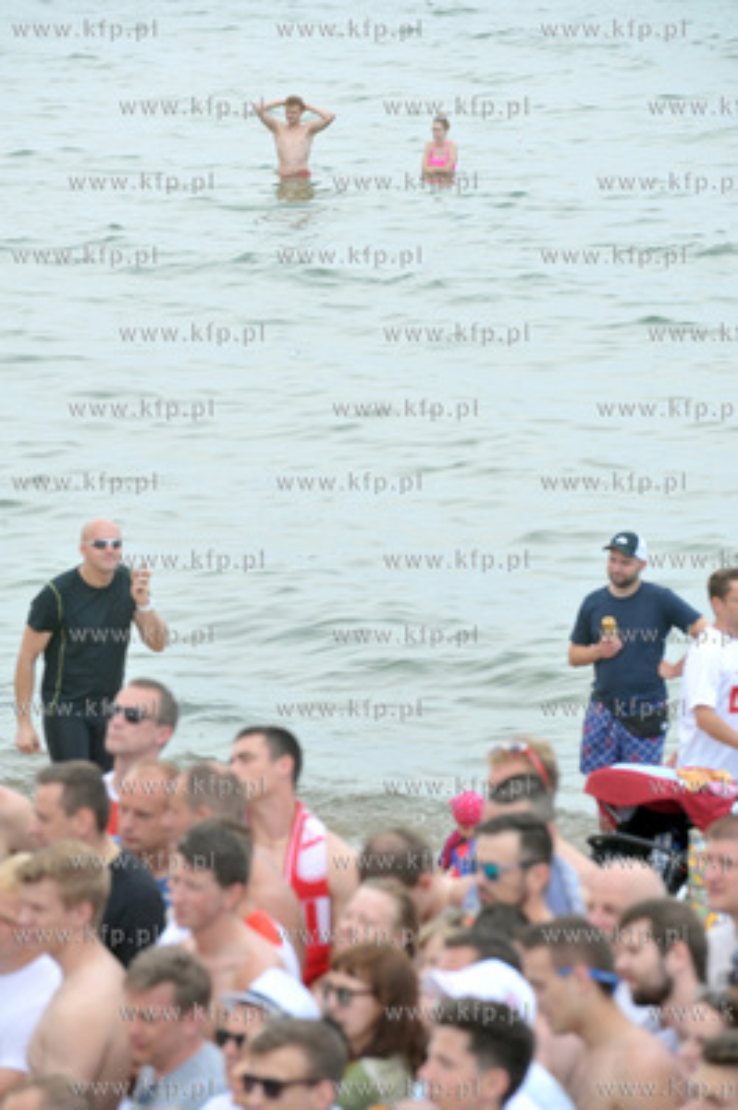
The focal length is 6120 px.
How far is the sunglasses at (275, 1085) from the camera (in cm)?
1248.7
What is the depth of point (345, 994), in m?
15.475
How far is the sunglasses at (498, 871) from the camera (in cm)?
1590.0
